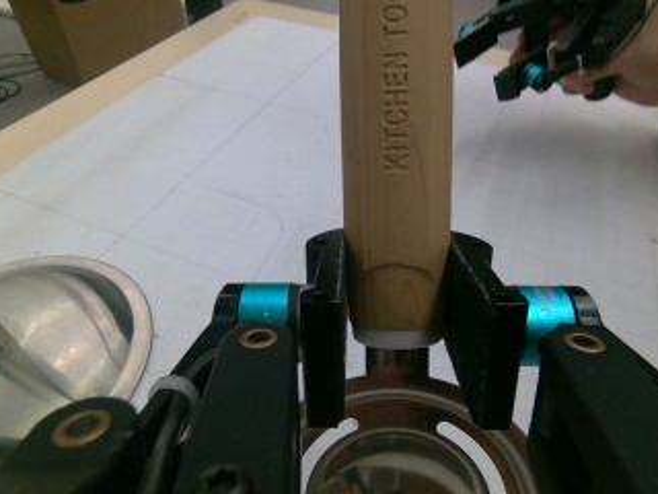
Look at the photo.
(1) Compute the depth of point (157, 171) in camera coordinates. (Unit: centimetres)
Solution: I'd estimate 36.3 cm.
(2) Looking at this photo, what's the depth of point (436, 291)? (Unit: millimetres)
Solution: It's roughly 83 mm from the lens.
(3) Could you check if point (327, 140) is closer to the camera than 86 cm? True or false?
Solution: true
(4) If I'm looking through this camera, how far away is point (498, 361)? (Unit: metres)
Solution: Approximately 0.070 m.
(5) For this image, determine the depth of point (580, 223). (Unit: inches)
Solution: 13.0 in.
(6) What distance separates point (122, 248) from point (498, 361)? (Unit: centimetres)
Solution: ~28.7 cm
